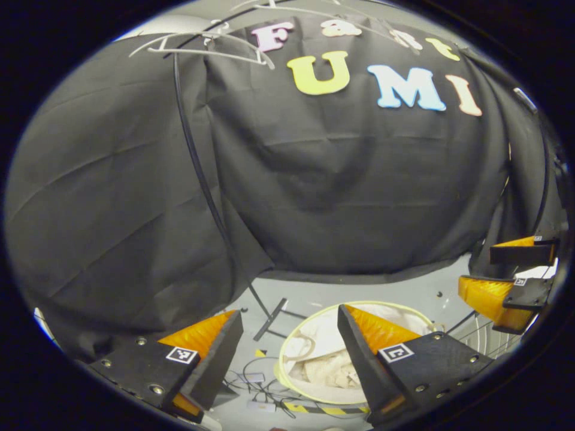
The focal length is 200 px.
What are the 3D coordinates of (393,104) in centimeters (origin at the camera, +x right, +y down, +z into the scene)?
(48.0, -57.1, 62.6)

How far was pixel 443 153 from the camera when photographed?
63.2 cm

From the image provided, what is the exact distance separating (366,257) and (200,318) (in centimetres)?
108.7

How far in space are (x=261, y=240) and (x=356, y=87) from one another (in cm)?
112.0

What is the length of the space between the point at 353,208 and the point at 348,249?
0.956ft

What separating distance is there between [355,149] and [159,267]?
1.117 meters

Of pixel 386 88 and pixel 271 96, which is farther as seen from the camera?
pixel 271 96

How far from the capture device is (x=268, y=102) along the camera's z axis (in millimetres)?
775

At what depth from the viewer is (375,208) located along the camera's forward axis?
2.905 ft

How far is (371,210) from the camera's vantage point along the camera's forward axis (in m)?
0.898

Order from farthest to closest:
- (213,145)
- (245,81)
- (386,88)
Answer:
(213,145) → (245,81) → (386,88)

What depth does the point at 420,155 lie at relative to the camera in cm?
69.0

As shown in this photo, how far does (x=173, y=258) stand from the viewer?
80.5 cm

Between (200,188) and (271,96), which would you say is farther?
(200,188)

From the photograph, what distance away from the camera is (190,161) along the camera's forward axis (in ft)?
2.746

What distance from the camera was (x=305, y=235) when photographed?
108.7cm

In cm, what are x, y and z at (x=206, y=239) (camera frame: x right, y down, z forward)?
(-43.6, 14.7, 95.7)

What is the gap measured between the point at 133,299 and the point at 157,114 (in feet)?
3.281

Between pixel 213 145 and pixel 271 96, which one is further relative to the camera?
pixel 213 145

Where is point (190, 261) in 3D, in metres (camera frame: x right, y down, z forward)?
(-0.506, 0.270, 0.880)

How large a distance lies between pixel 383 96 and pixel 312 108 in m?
0.344

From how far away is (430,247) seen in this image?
0.870m

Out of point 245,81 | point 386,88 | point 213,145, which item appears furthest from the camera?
point 213,145
